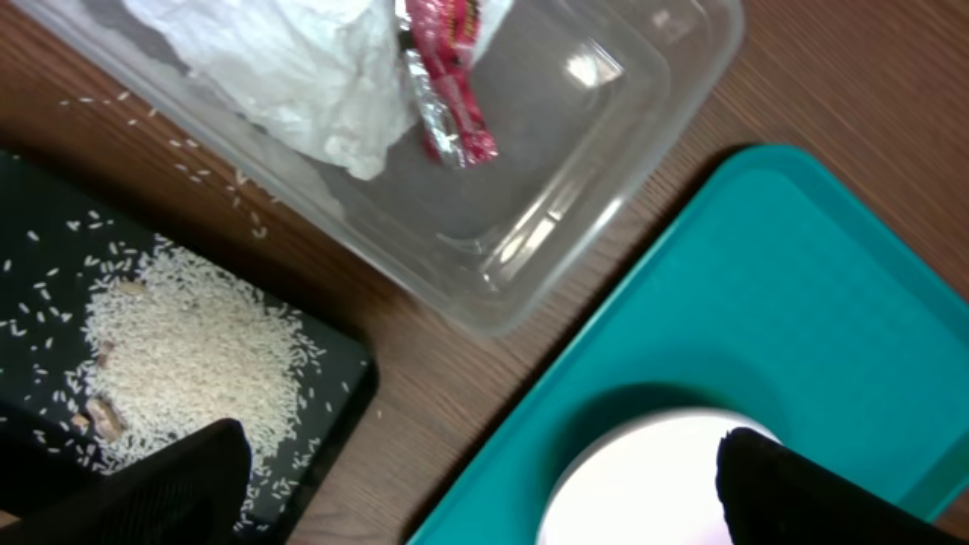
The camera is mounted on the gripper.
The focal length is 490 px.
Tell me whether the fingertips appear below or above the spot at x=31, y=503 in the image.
above
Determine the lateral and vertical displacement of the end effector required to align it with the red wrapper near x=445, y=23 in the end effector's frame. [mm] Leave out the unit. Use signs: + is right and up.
-21, 77
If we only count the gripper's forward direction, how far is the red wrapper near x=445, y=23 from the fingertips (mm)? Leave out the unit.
221
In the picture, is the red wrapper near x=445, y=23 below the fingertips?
no
